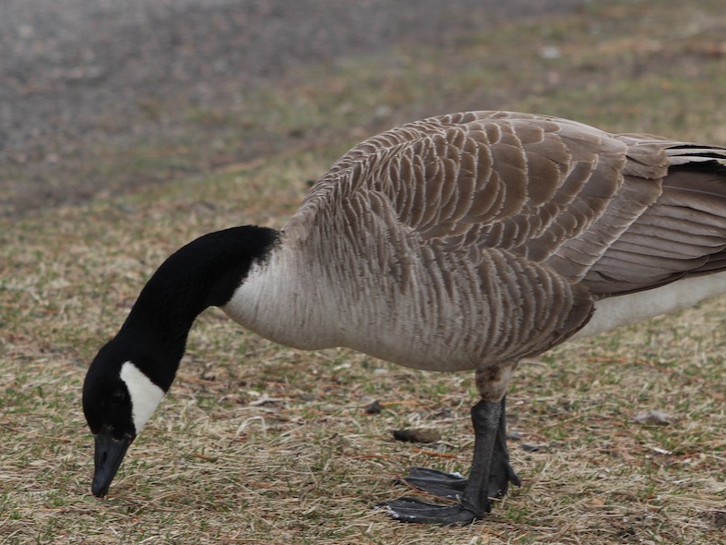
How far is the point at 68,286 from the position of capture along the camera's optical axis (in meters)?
12.1

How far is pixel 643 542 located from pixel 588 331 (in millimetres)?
922

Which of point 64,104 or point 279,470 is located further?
point 64,104

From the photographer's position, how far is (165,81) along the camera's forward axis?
19417mm

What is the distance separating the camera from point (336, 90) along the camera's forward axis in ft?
63.2

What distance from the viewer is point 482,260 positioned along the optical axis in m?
8.10

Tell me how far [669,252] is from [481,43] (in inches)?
527

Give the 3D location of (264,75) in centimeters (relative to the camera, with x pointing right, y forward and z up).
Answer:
(-83, 2007, 165)

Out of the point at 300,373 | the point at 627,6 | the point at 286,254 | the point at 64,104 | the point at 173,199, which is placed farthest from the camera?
the point at 627,6

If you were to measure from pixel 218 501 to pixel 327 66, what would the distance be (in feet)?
40.3

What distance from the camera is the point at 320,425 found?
390 inches

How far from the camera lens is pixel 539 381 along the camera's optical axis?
10.8m

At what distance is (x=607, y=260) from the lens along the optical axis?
27.6 feet

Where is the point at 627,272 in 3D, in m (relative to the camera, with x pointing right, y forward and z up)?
(0.94, 8.46, 0.00)

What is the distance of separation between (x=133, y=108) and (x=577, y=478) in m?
9.63

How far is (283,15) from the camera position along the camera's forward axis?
904 inches

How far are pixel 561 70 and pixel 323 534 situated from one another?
41.1 ft

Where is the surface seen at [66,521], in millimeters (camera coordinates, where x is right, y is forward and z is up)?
(-994, 8001, -834)

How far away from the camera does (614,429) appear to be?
9942mm

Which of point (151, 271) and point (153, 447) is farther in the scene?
point (151, 271)

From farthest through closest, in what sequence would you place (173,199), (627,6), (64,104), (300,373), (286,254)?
(627,6), (64,104), (173,199), (300,373), (286,254)

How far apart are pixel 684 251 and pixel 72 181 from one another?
766 centimetres

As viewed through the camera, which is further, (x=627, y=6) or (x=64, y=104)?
(x=627, y=6)
